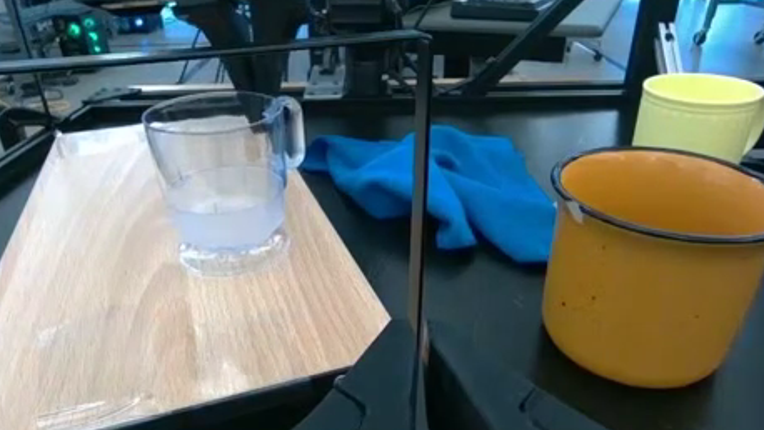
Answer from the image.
- Imagine wiping the image blank with a sideways stroke beginning at the left border. Does the yellow mug @ [704, 109] vanish ahead of the centre point?
- No
- Moving the yellow mug @ [704, 109] which way, left or right, would make it more off-centre in the picture?
- Right
- With y measured downward from the top of the image, whose center has the lower y number, the orange mug @ [708, 239] or the yellow mug @ [704, 109]?
- The yellow mug
- If each object's y is its pixel distance from the top edge of the image, which is farther from zero, the yellow mug @ [704, 109] or the orange mug @ [708, 239]?
- The orange mug
- If the orange mug @ [708, 239] were pushed a little toward the right edge of the frame, would it get farther from the centre?
- Yes
